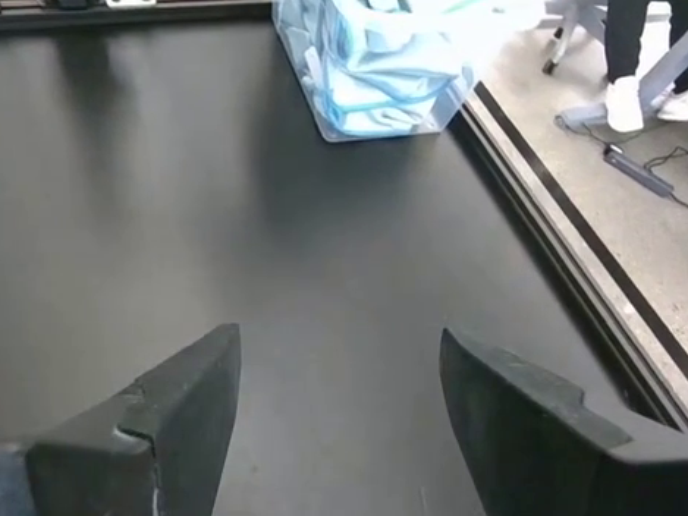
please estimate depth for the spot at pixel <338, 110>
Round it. 46 centimeters
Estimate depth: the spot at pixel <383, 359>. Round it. 38 centimeters
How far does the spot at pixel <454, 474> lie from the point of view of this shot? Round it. 34 centimeters
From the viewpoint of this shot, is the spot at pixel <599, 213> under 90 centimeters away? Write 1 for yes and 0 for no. 0
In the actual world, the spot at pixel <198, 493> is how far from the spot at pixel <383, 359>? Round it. 31 centimeters
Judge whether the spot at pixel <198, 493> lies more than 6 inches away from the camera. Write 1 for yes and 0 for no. 0
